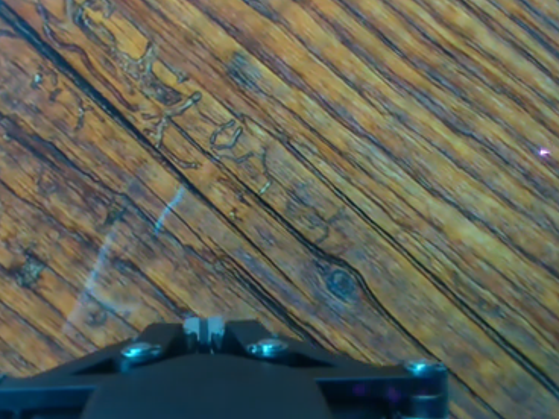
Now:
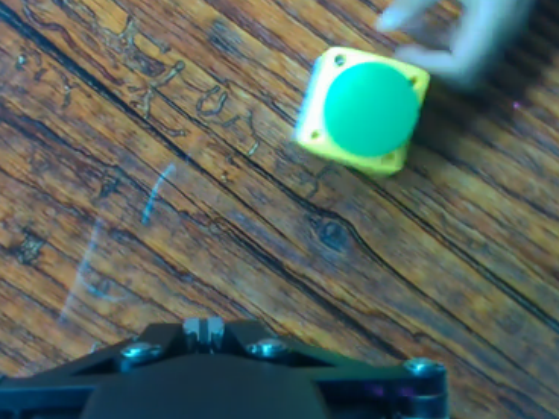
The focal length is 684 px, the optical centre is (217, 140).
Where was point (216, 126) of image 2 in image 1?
[228, 161]
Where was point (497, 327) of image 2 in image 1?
[503, 393]
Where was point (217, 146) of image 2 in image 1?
[228, 182]
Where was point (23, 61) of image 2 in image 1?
[39, 80]
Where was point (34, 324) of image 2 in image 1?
[27, 349]
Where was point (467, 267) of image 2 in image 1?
[476, 328]
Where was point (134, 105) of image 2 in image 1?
[147, 133]
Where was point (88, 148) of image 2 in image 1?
[97, 173]
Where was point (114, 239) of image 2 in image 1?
[116, 268]
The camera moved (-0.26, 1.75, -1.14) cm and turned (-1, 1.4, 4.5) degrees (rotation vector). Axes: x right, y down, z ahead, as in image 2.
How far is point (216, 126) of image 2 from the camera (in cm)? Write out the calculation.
Same point in image 1: (228, 161)
Lens distortion: small
With the camera's turn undone = (228, 161) rotated by (1, -1.4, -4.5) degrees = (212, 149)
Disparity in y = 149 - 126 = 23 px
Pixels from centre = 149 - 140 = 9 px
Depth = (focal length * move down - pixels from centre * move ahead) / disparity = (684 * 1.75 - 9 * (-1.14)) / 23 = (1197 - (-10.26)) / 23 = 1207.26 / 23 = 52.5 cm
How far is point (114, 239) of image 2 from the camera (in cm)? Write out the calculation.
Same point in image 1: (116, 268)
Lens distortion: small
With the camera's turn undone = (116, 268) rotated by (1, -1.4, -4.5) degrees = (109, 264)
Disparity in y = 264 - 239 = 25 px
Pixels from centre = 264 - 140 = 124 px
Depth = (focal length * move down - pixels from centre * move ahead) / disparity = (684 * 1.75 - 124 * (-1.14)) / 25 = (1197 - (-141.36)) / 25 = 1338.36 / 25 = 53.5 cm
